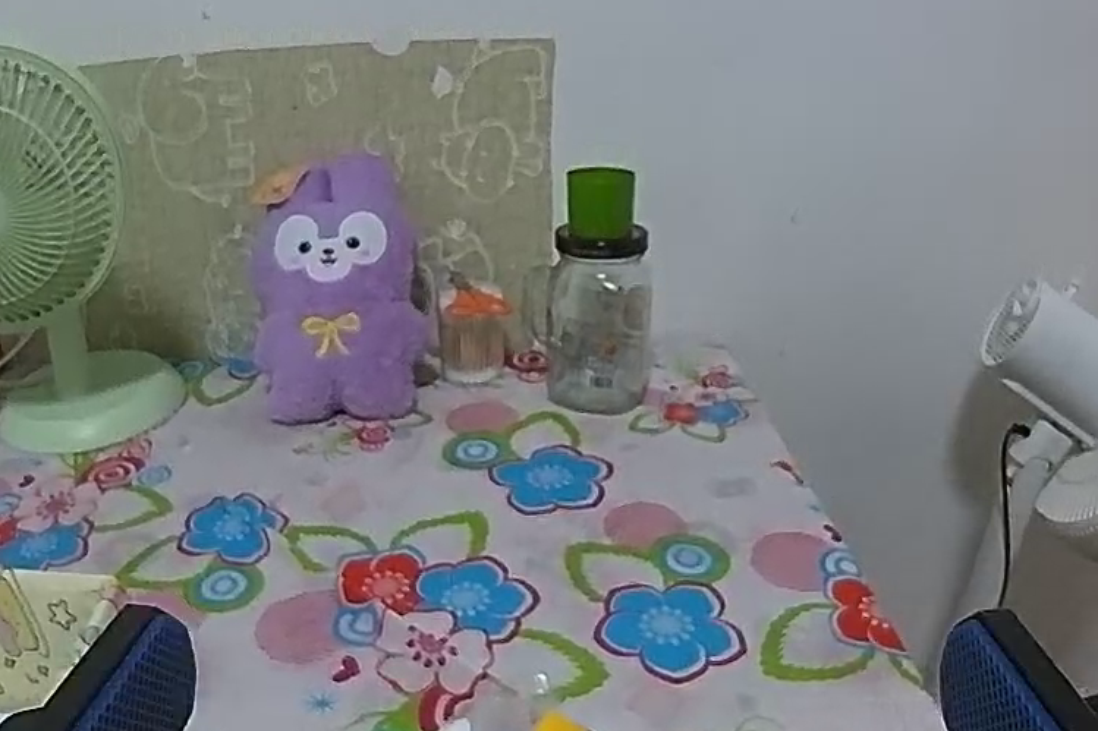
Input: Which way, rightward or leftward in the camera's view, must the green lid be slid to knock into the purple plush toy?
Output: leftward
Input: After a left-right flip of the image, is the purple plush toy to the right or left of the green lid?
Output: right
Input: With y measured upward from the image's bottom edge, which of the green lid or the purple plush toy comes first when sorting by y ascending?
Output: the purple plush toy
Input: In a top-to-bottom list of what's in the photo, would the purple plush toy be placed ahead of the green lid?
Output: no
